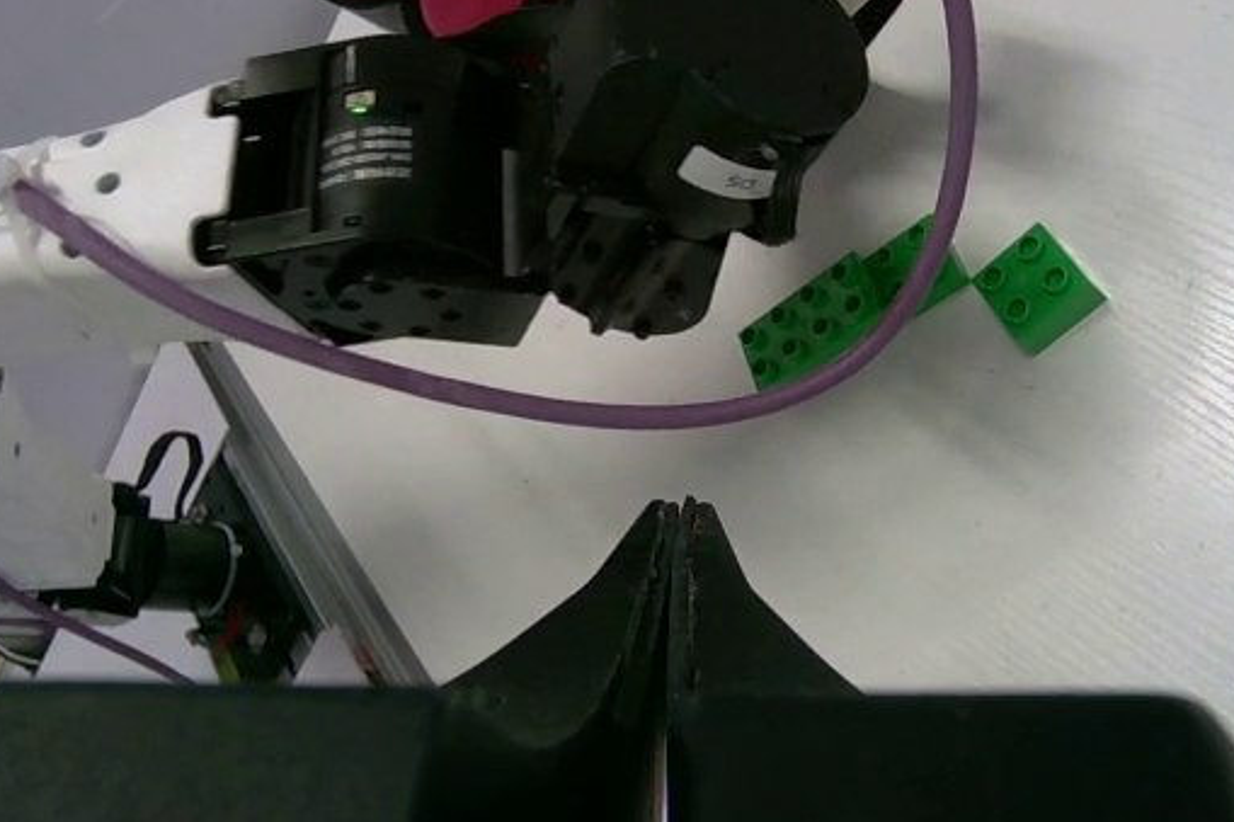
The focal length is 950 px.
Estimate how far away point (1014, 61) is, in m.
0.374
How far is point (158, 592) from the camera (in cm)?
61.7
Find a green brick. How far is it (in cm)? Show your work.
Position in the image: (810, 328)
Edge pixels: (751, 369), (872, 284)
Size in pixels = sqrt((872 - 751)**2 + (369 - 284)**2) = 148 px
Physical size ~ 6.3 cm
Distance from the camera = focal length * physical size / size in pixels = 950 * 6.3 / 148 = 40.4 cm
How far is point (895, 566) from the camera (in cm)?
36.0
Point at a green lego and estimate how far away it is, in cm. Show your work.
Position in the image: (1031, 287)
Edge pixels: (1004, 254), (1068, 329)
Size in pixels = sqrt((1068 - 1004)**2 + (329 - 254)**2) = 99 px
Physical size ~ 3.5 cm
Distance from the camera = focal length * physical size / size in pixels = 950 * 3.5 / 99 = 33.6 cm
